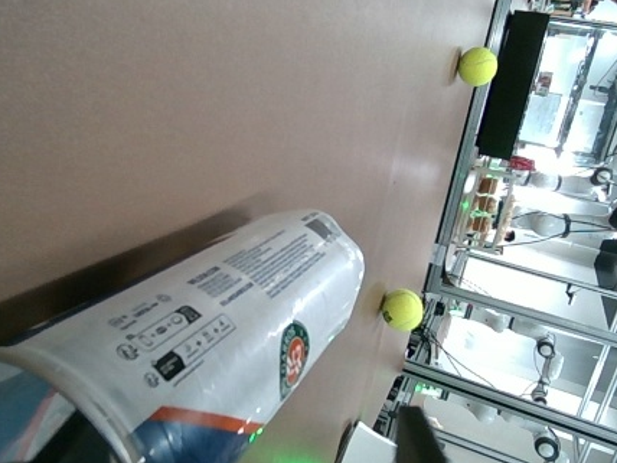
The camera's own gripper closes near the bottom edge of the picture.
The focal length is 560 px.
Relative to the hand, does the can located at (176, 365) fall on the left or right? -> left
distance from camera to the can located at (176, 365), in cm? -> 15.6
